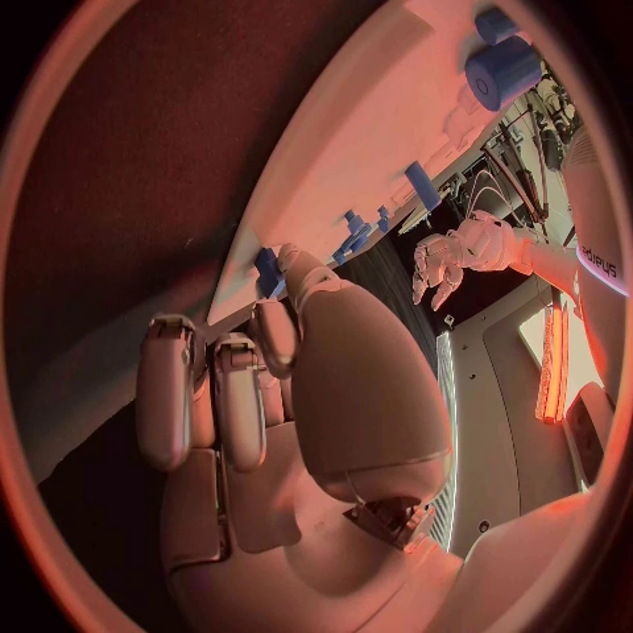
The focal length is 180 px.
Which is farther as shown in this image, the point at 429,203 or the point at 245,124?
the point at 429,203

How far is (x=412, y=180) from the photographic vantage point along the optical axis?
129 millimetres

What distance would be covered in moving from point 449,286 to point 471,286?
3049mm

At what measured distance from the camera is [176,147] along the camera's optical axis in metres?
0.034

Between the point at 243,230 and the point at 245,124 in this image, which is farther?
the point at 243,230

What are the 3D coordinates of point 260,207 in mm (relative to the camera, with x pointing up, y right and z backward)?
(44, -26, -81)

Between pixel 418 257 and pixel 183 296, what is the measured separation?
1.306 feet

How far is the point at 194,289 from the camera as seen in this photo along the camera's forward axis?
10.6cm

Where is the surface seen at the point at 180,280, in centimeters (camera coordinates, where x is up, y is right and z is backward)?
(1.7, -7.7, -8.6)

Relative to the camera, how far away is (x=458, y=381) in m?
1.777

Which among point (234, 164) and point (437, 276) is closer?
point (234, 164)

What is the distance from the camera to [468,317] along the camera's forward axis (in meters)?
2.399

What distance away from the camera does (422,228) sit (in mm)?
2197

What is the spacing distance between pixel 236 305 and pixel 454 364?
2.898m

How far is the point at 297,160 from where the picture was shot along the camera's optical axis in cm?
6.5

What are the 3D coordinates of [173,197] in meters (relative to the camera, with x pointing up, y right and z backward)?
(0.035, -0.050, -0.047)

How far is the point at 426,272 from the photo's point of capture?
32.4 cm

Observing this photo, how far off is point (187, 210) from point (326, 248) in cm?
17.9

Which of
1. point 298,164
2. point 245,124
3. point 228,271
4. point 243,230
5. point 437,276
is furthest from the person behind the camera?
point 437,276

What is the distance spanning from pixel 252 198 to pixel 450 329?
358.5cm

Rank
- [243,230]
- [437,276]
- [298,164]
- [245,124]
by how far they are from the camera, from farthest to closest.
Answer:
[437,276]
[243,230]
[298,164]
[245,124]

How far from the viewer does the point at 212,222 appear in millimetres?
74

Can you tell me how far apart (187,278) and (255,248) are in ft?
0.152
